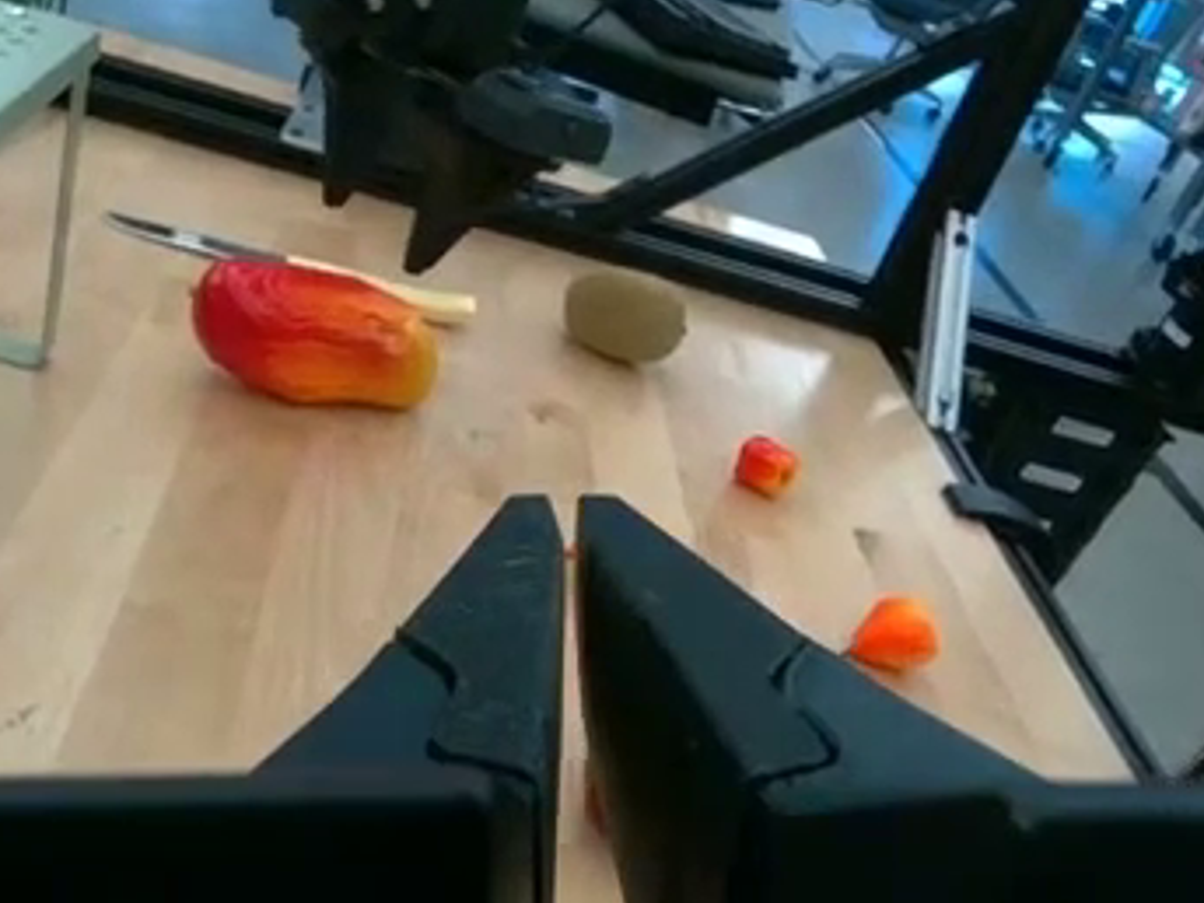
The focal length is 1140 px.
**Question:** Width of the large red-orange oblong fruit @ column 316, row 337 greater than 3 centimeters?
**Answer:** yes

**Question:** How long is the large red-orange oblong fruit @ column 316, row 337 in actual size, in centimetres?
**Answer:** 11.3 centimeters

